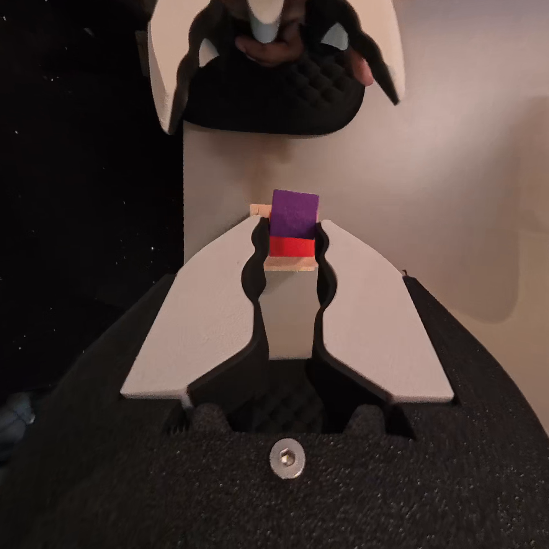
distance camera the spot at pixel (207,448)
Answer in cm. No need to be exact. 5 centimeters, roughly.
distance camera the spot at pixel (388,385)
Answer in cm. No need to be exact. 7 centimeters, roughly.
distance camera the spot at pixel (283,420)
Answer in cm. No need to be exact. 28 centimeters, roughly.
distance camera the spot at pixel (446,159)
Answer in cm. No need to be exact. 29 centimeters, roughly.
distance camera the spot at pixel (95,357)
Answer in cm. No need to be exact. 7 centimeters, roughly.
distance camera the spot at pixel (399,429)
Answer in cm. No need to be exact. 6 centimeters, roughly.
